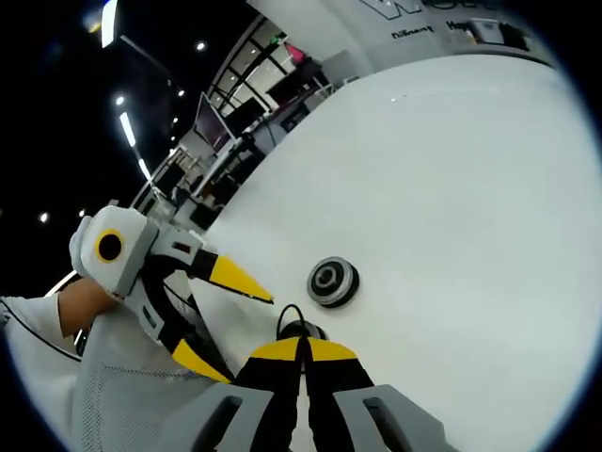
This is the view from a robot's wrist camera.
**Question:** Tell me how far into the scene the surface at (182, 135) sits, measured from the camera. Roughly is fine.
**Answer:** Depth: 389 cm.

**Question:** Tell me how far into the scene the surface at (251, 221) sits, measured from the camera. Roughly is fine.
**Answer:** Depth: 38 cm.

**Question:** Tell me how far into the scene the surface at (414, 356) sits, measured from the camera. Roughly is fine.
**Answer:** Depth: 10 cm.

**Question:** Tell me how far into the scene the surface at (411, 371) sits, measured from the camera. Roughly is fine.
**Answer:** Depth: 9 cm.

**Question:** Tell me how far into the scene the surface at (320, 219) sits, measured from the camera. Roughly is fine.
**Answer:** Depth: 25 cm.

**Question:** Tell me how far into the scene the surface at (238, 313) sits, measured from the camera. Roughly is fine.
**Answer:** Depth: 24 cm.

